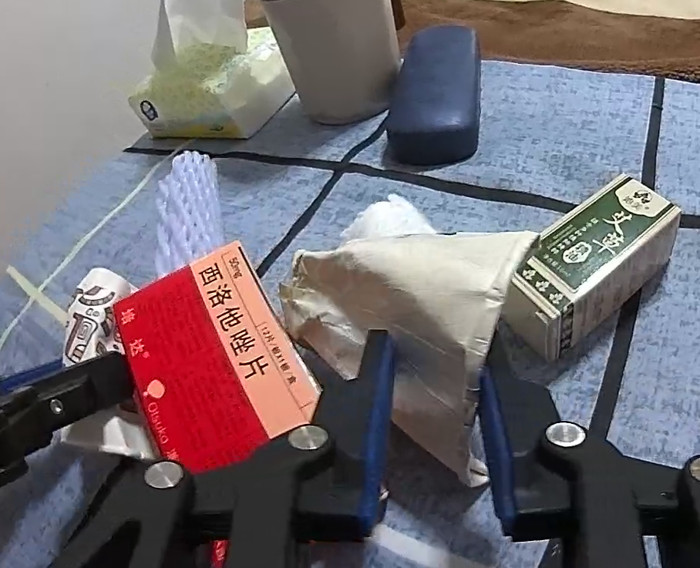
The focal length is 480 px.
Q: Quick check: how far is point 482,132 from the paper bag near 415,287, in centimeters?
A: approximately 16.6 centimeters
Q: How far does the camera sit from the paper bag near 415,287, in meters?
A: approximately 0.114 meters
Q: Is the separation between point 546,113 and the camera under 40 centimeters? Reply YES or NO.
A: YES
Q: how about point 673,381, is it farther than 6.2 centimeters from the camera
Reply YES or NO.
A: YES
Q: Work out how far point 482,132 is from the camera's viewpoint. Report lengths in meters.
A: approximately 0.245 meters
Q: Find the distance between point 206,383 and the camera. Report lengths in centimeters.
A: approximately 15.0 centimeters
